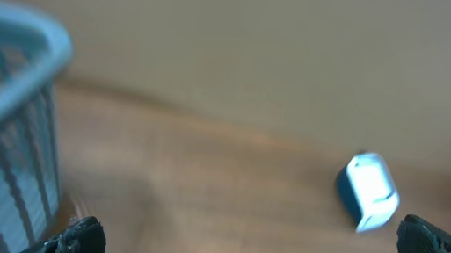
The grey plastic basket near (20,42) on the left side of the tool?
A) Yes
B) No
A

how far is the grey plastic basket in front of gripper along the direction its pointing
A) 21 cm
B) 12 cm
A

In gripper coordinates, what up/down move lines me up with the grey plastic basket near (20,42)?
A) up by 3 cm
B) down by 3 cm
A

